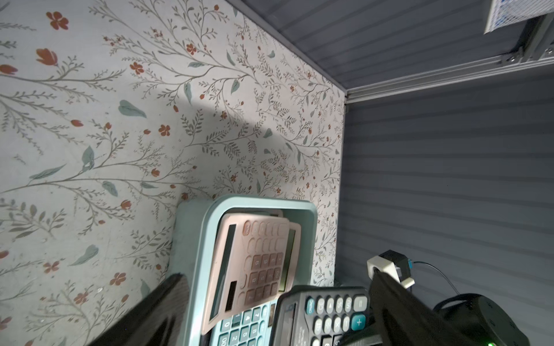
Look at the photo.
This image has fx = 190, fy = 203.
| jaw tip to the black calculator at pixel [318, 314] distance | 17 cm. |
